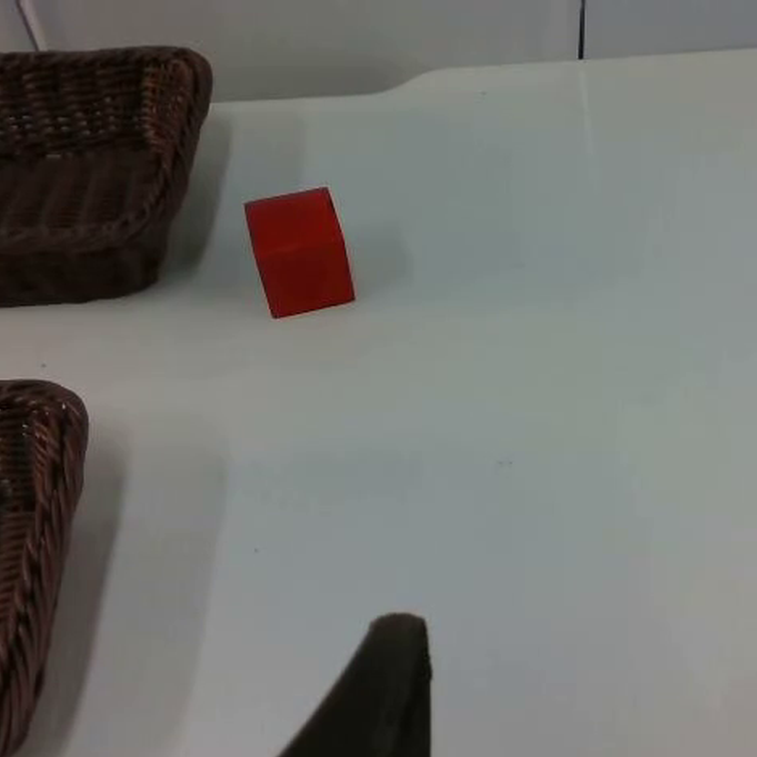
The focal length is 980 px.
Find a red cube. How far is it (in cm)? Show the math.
Position in the image: (297, 252)
Edges: (286, 196), (313, 310)
Size in pixels = √((313 − 286)² + (310 − 196)²) = 117 px
True size ≈ 6.6 cm
Distance from the camera = focal length × true size / size in pixels = 980 × 6.6 / 117 = 55.3 cm
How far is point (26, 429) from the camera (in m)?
0.452
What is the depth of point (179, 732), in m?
0.409
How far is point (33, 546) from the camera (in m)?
0.396
